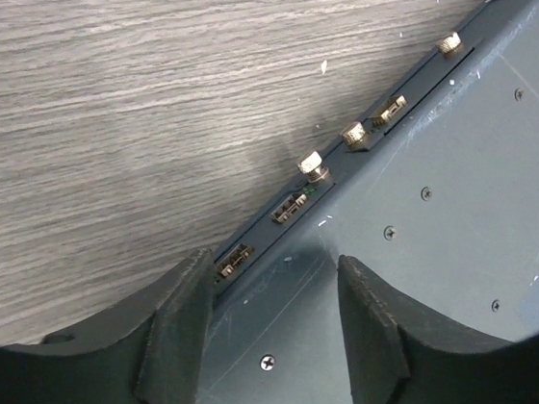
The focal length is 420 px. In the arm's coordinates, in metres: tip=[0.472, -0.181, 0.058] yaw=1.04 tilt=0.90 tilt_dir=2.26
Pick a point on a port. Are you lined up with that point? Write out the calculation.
Port: at (393, 106)
Where the gripper would land if lowered straight down: (270, 258)
Error right in the image ≈ 0.061 m
Error up in the image ≈ 0.061 m
Image right, in the arm's axes = (cos(yaw), sin(yaw)) = (cos(1.04), sin(1.04)) = (0.506, 0.862)
Image up, in the arm's axes = (-sin(yaw), cos(yaw)) = (-0.862, 0.506)
Move = error right × image right + error up × image up = 0.061 × (0.506, 0.862) + 0.061 × (-0.862, 0.506) = (-0.022, 0.083) m
Goal = tip + move = (0.472, -0.181) + (-0.022, 0.083) = (0.450, -0.098) m
Distance to move = √((-0.022)² + 0.083²) = 0.086 m
Lined up (within 0.02 m)? 0.086 ≥ 0.02, so no
